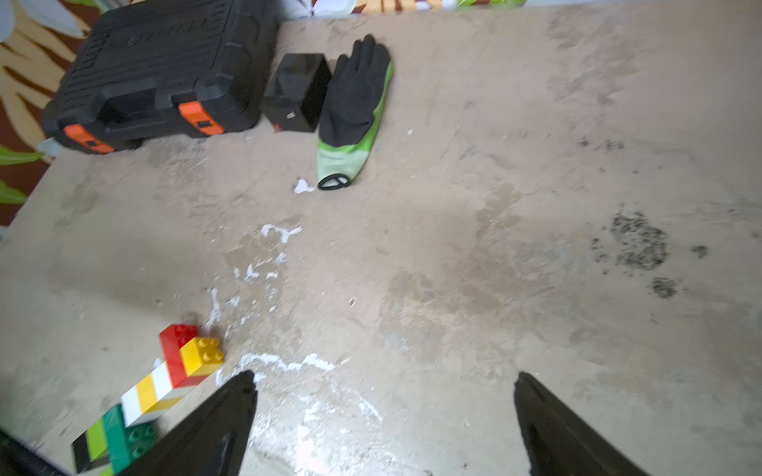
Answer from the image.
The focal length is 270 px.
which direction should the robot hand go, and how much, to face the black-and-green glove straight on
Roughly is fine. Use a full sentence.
In the plane at right angles to the fingers, the tool must move to align with the black-and-green glove by 2 inches left and 3 inches up.
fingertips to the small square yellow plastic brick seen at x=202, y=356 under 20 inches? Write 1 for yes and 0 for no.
1
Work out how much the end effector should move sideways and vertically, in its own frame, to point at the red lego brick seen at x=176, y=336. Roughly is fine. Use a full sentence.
To line the gripper up with the red lego brick seen at x=176, y=336 in its own frame, it should move 9 inches left and 6 inches down.
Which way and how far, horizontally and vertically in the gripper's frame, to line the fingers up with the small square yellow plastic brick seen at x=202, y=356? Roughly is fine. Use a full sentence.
In the gripper's frame, pointing the fingers straight at the small square yellow plastic brick seen at x=202, y=356 calls for a shift of 8 inches left and 6 inches down.
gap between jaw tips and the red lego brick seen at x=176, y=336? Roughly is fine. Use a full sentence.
The Euclidean distance from the gripper fingertips to the red lego brick seen at x=176, y=336 is 12 inches.
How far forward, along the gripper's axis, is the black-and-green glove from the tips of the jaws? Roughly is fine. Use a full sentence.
The forward distance from the fingertips along the gripper's axis to the black-and-green glove is 14 inches.
